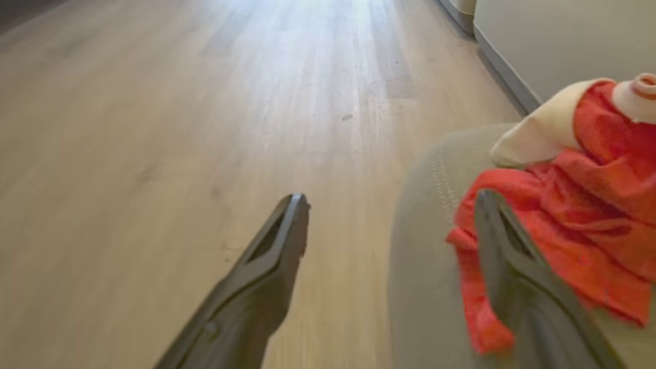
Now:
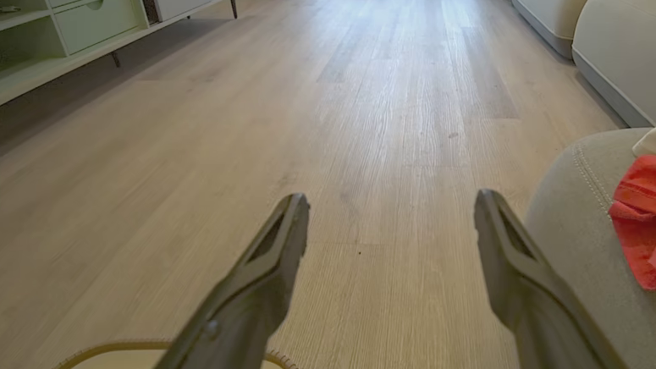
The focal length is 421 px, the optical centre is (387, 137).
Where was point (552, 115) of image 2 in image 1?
[449, 93]
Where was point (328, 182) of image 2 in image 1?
[198, 175]
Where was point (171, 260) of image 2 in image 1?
out of view
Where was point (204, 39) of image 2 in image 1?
[69, 4]
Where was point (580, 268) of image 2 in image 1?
[423, 301]
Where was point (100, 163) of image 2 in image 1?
out of view
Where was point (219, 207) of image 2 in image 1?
[60, 212]
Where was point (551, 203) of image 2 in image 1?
[407, 213]
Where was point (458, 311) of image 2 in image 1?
[331, 319]
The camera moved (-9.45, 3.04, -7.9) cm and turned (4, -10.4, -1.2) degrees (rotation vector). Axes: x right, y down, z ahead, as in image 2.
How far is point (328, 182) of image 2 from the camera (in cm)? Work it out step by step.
Same point in image 1: (198, 175)
Lens distortion: small
With the camera's turn undone = (198, 175) rotated by (-4, 10.4, 1.2) degrees = (282, 199)
Shift in x = 282 - 328 = -46 px
Pixels from centre = 282 - 387 = -105 px
Depth = (focal length · move right - pixels from centre · move ahead) / shift = (421 · (-9.45) - (-105) · (-7.9)) / (-46) = (-3978.45 - 829.5) / (-46) = -4807.95 / (-46) = 104.5 cm
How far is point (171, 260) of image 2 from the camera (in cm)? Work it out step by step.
Same point in image 1: out of view, so can't triangulate
Estimated depth ≈ 82.8 cm
